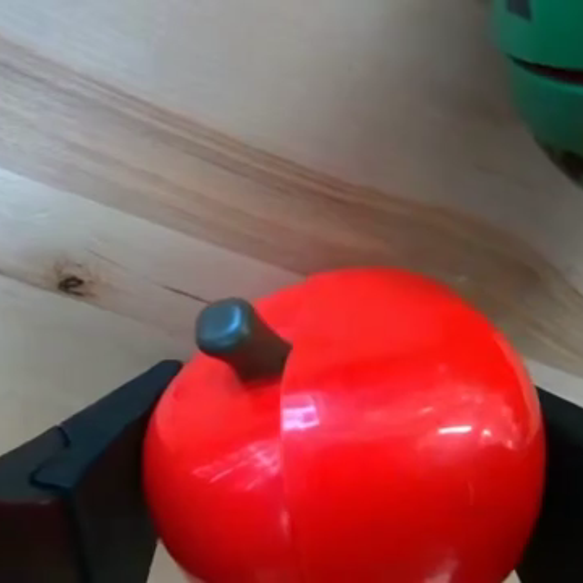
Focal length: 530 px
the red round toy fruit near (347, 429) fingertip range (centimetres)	5
